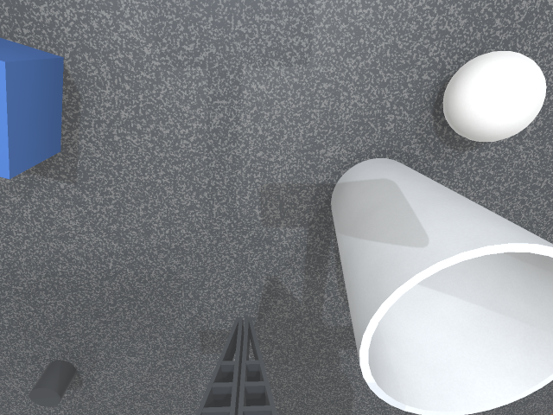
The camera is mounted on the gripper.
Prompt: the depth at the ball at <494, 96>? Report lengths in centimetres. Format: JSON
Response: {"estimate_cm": 14.7}

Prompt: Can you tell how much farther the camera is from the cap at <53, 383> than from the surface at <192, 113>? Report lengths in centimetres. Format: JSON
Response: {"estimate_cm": 6.5}

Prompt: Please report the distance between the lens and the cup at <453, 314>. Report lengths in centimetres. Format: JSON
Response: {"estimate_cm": 15.8}

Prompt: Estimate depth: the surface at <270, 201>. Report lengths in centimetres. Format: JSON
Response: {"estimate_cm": 20.9}

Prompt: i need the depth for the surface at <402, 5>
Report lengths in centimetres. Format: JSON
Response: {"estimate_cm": 16.4}

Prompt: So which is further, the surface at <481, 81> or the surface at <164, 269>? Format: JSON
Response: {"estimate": "surface at <164, 269>"}

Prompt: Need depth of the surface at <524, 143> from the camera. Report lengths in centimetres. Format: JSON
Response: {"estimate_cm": 19.9}

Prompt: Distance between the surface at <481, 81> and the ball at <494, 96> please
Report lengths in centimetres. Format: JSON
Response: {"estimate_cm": 0.9}

